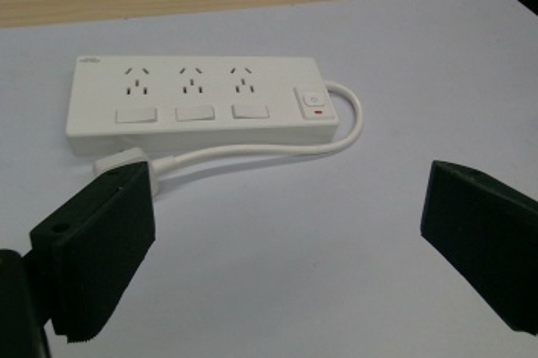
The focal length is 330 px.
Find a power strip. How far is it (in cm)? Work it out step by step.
Location: (162, 102)
Edges: (70, 105), (331, 105)
Size in the image = 331 - 70 = 261 px
Actual size ≈ 20.7 cm
Distance = focal length * actual size / size in the image = 330 * 20.7 / 261 = 26.2 cm
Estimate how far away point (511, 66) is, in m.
0.426
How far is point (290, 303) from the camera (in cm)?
21.9
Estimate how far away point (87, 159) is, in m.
0.251
